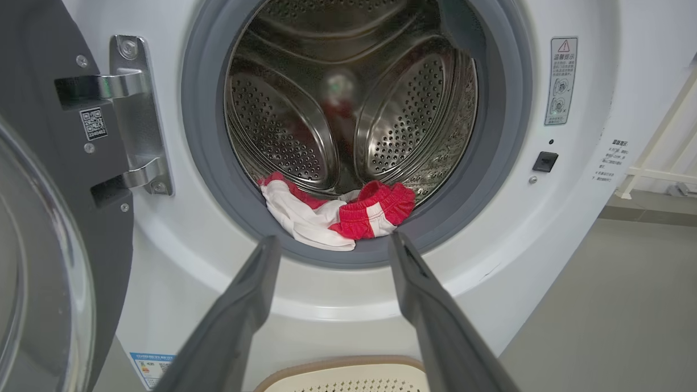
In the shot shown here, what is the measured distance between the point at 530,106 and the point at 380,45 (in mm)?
287

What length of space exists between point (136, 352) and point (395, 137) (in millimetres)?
537

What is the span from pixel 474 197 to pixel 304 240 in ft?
0.650

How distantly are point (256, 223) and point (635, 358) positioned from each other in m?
0.887

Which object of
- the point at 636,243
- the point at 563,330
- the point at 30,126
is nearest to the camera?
the point at 30,126

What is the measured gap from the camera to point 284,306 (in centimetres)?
35.3

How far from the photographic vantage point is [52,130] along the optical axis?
0.148 meters

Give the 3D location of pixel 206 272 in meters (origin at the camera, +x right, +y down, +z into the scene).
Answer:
(-0.160, 0.085, 0.308)

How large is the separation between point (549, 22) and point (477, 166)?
140 mm

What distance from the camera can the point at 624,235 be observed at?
1.075m

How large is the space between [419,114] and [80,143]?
0.478 m

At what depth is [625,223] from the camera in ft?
3.601

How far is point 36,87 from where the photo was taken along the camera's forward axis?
0.135 m

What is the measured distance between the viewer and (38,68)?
13.5 cm

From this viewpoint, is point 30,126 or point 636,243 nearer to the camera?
point 30,126

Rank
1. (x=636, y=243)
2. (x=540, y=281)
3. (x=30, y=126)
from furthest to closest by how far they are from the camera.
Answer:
(x=636, y=243) → (x=540, y=281) → (x=30, y=126)

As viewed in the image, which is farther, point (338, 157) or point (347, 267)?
point (338, 157)

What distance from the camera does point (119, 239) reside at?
21.9 cm

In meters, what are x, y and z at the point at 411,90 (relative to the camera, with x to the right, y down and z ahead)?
(0.111, -0.190, 0.501)

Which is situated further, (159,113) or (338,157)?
(338,157)

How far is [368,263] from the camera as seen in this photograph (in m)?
0.349

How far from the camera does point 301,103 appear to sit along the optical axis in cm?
53.6

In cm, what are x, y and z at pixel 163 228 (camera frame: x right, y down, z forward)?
(-18.9, 3.3, 27.8)
